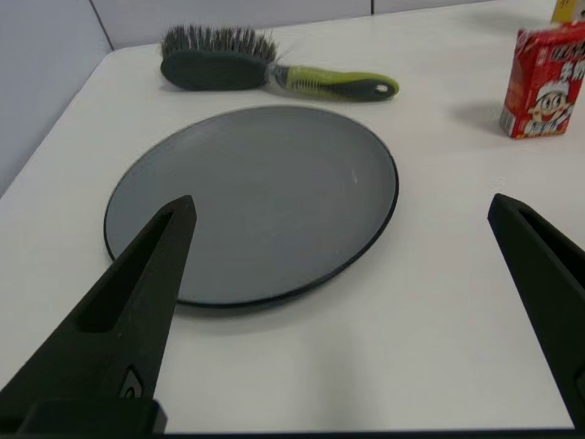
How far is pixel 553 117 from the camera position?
1.039 ft

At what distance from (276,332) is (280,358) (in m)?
0.017

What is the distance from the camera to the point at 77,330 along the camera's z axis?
0.248 ft

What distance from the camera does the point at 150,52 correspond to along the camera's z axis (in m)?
0.597

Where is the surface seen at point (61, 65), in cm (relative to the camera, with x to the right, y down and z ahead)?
(-28.4, -19.0, 50.3)

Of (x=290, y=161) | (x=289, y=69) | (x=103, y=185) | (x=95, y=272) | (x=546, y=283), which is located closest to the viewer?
(x=546, y=283)

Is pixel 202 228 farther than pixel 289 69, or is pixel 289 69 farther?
pixel 289 69

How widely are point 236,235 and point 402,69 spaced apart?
0.987 ft

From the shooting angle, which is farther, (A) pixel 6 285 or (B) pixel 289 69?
(B) pixel 289 69

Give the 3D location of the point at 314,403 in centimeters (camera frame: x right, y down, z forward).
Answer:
(1.1, 9.6, 20.2)

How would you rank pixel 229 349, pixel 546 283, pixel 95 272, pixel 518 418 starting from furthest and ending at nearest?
pixel 95 272 > pixel 229 349 > pixel 518 418 > pixel 546 283

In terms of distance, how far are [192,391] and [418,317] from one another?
5.29 inches

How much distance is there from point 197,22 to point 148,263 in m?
0.602

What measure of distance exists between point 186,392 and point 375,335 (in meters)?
0.110

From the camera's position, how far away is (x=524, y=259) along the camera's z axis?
99mm

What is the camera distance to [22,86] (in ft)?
1.430

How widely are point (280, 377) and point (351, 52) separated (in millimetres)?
428

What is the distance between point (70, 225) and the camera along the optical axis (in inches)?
13.24

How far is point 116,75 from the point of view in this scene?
55.0 centimetres

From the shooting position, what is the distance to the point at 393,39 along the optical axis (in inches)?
20.34

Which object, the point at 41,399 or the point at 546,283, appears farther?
the point at 546,283

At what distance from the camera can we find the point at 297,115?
1.220ft

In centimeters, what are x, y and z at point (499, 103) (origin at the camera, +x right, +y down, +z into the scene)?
(20.5, -11.5, 37.7)
